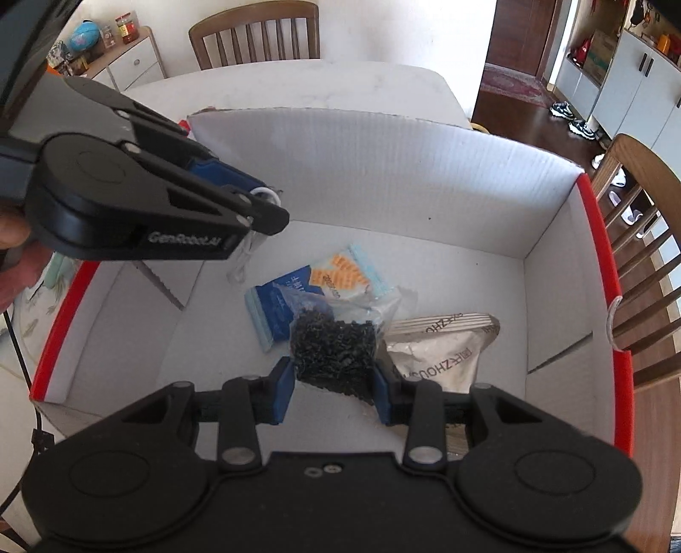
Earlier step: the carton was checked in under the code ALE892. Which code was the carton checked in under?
ALE892

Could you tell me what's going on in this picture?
A black gripper is reaching into an open white box holding a few packets, with a second gripper held over the side and a dining area behind.

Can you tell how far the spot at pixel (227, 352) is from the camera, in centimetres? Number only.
21.3

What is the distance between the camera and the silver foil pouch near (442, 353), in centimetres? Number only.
16.5

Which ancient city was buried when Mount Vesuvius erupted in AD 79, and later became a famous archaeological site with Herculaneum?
Pompeii was buried by that eruption.

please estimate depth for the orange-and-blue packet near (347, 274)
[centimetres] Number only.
22.1

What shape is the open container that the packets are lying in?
It is a rectangular box with an open top.

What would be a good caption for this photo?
Two grippers at work over a box of small packets.

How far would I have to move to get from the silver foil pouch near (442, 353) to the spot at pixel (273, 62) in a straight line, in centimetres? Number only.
55.0

